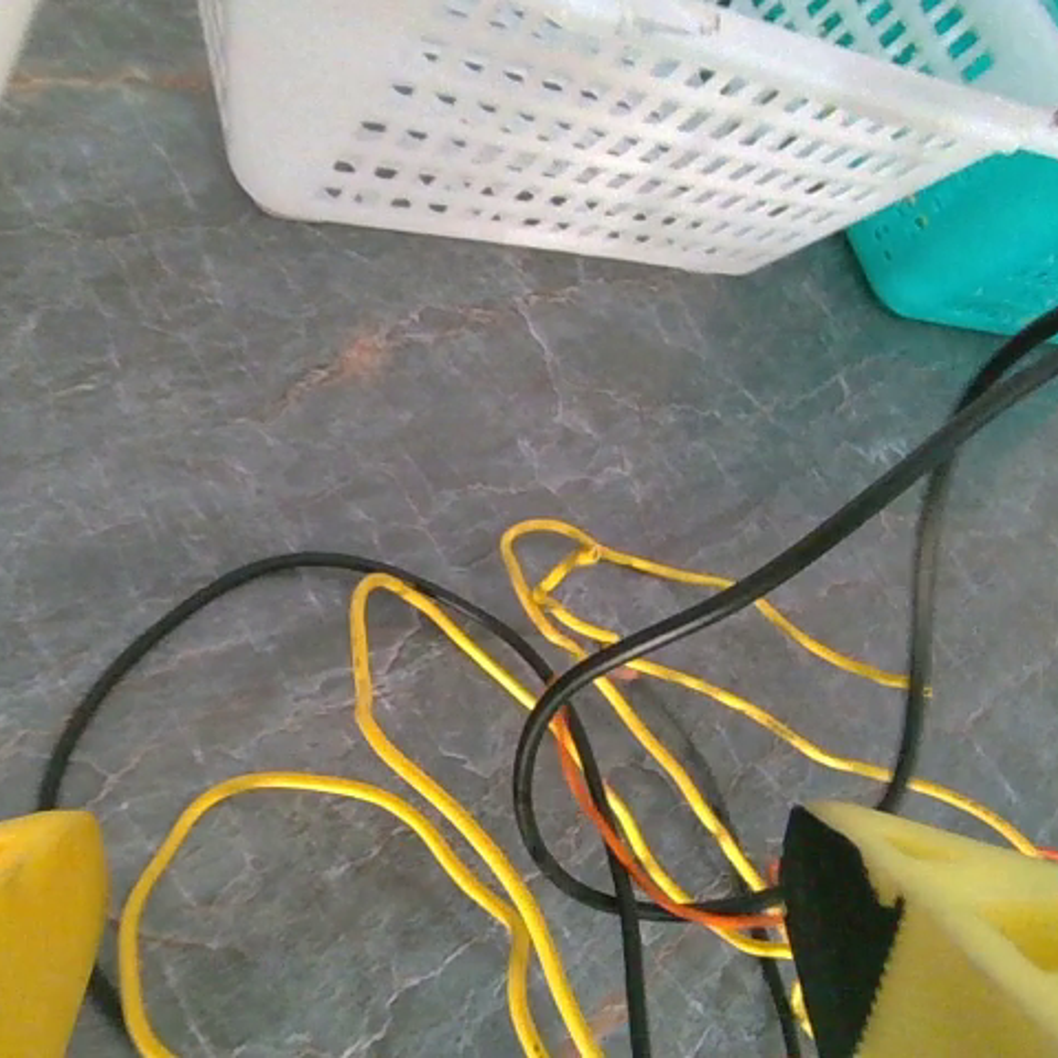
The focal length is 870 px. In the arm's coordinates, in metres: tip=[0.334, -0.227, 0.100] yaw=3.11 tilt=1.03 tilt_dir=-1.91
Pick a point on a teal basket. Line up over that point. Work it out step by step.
Teal basket: pixel (1019, 232)
Going straight down, the gripper lands at: (235, 918)
Offset right in the picture ≈ 0.229 m
Offset up in the picture ≈ 0.217 m
Picture right, in the arm's axes = (cos(yaw), sin(yaw)) = (cos(3.11), sin(3.11)) = (-1.000, 0.032)
Picture up, in the arm's axes = (-sin(yaw), cos(yaw)) = (-0.032, -1.000)
Move = offset right × picture right + offset up × picture up = 0.229 × (-1.000, 0.032) + 0.217 × (-0.032, -1.000) = (-0.236, -0.210) m
New position = tip + move = (0.334, -0.227) + (-0.236, -0.210) = (0.098, -0.437) m
Distance to move = √((-0.236)² + (-0.210)²) = 0.316 m
Lined up before the move (within 0.02 m)? 0.316 ≥ 0.02, so no
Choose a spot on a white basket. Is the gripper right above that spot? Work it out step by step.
White basket: pixel (686, 133)
Going straight down, the gripper lands at: (235, 918)
Offset right in the picture ≈ 0.072 m
Offset up in the picture ≈ 0.171 m
Picture right, in the arm's axes = (cos(yaw), sin(yaw)) = (cos(3.11), sin(3.11)) = (-1.000, 0.032)
Picture up, in the arm's axes = (-sin(yaw), cos(yaw)) = (-0.032, -1.000)
Move = offset right × picture right + offset up × picture up = 0.072 × (-1.000, 0.032) + 0.171 × (-0.032, -1.000) = (-0.077, -0.169) m
New position = tip + move = (0.334, -0.227) + (-0.077, -0.169) = (0.257, -0.396) m
Distance to move = √((-0.077)² + (-0.169)²) = 0.186 m
Lined up (within 0.02 m)? 0.186 ≥ 0.02, so no
